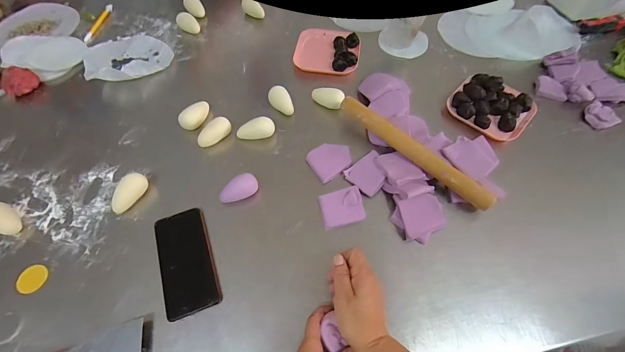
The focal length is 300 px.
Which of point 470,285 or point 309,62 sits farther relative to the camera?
point 309,62

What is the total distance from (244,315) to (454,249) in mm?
335

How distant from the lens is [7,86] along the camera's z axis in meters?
0.637

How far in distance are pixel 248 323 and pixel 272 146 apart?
30.6 cm

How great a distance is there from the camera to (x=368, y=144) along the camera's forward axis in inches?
22.84

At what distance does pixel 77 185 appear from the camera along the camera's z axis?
20.96 inches

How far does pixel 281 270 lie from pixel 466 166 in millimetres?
359

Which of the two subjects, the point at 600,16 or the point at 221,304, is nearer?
the point at 221,304

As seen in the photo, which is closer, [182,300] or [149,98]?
[182,300]

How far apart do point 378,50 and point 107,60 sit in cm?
64.0

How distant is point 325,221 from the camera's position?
19.09 inches

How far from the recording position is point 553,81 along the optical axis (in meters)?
0.660

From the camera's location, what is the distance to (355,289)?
1.206 feet

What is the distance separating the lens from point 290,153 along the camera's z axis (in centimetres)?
56.5

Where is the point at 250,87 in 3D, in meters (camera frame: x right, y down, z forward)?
(-0.135, -0.192, 0.650)

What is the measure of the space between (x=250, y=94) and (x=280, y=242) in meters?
0.333

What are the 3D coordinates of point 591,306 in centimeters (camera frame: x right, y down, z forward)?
(40.8, 19.2, 43.9)

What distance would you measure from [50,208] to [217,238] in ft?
0.979

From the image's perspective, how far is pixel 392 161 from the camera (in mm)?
522

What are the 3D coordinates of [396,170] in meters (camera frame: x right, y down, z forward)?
(0.141, -0.009, 0.506)

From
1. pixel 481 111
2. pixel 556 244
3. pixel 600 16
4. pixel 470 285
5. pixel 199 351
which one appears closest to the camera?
pixel 199 351

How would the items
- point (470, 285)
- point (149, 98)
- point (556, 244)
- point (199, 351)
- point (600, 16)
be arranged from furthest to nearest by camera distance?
point (600, 16)
point (149, 98)
point (556, 244)
point (470, 285)
point (199, 351)

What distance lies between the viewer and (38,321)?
41.9cm
